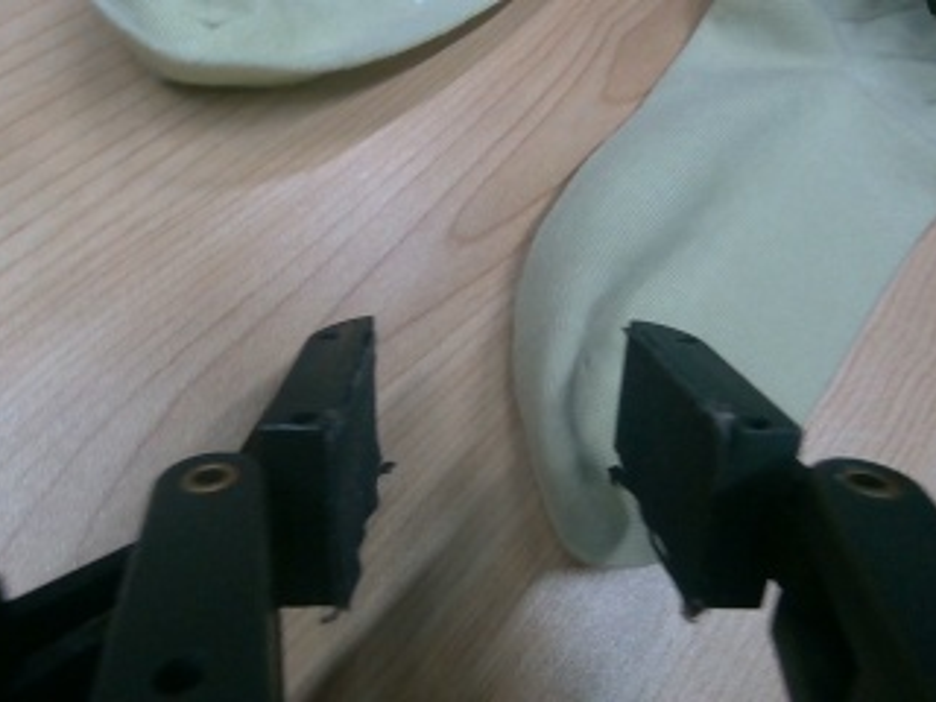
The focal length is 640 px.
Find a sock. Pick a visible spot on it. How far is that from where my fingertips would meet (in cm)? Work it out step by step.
Where the fingertips would meet: pixel (496, 393), depth ≈ 11.4 cm
Sock: pixel (735, 220), depth ≈ 14.7 cm
Forward = object depth - fingertip depth = 14.7 - 11.4 = 3.3 cm
Right of the fingertips ≈ 5.9 cm
Down from the fingertips ≈ -3.8 cm
Distance = sqrt(forward^2 + right^2 + down^2) = sqrt(3.3^2 + 5.9^2 + (-3.8)^2) = 7.8 cm
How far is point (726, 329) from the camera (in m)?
0.135
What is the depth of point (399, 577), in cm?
10.6
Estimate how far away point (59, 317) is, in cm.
11.2
